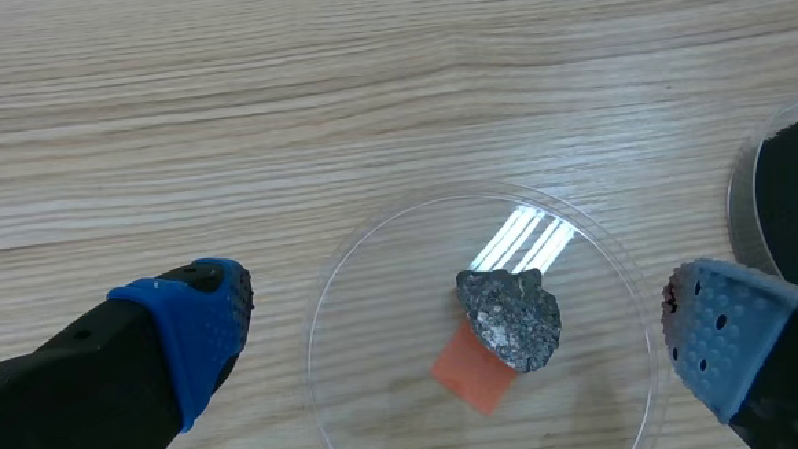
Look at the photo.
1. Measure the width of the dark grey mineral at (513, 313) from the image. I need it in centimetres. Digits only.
2.3
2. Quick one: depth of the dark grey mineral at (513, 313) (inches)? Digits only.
5.5
